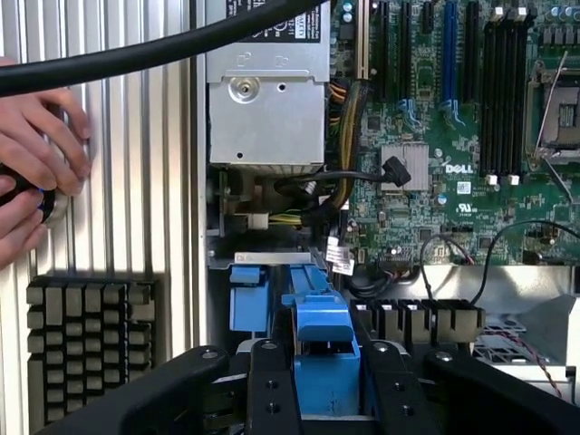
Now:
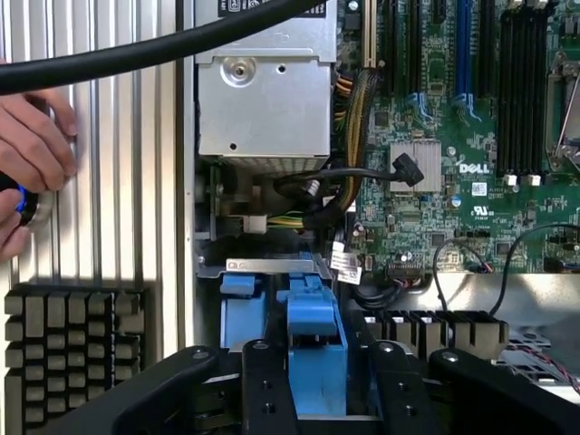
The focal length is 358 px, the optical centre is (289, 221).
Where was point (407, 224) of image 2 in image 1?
[397, 220]
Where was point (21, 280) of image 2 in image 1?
[39, 273]
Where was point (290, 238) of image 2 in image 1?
[289, 234]
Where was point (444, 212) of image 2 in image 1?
[431, 209]
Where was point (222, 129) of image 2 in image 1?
[230, 140]
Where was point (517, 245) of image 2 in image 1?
[498, 239]
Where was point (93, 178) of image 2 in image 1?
[105, 177]
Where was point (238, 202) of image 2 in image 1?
[243, 201]
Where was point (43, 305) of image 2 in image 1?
[61, 296]
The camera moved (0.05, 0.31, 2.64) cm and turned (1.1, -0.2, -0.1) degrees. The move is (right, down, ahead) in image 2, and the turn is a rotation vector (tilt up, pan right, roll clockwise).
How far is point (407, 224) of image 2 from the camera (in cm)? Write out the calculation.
In image 1: (397, 220)
Lens distortion: small
Corrected for the turn = (397, 220) rotated by (-1.1, 0.2, 0.1) degrees = (398, 227)
Parallax in x = 398 − 407 = -9 px, too small to triangulate
Depth ≈ 32.0 cm
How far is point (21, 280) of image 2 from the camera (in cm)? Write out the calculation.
In image 1: (39, 273)
Lens distortion: small
Corrected for the turn = (39, 273) rotated by (-1.1, 0.2, 0.1) degrees = (40, 279)
Parallax in x = 40 − 21 = 19 px
Pixels from centre = 40 − 289 = -249 px
Depth = (focal length × move right − pixels from centre × move ahead) ÷ parallax = (358 × 0.05 − (-249) × 2.64) ÷ 19 = (17.9 − (-657.36)) ÷ 19 = 675.26 ÷ 19 = 35.5 cm
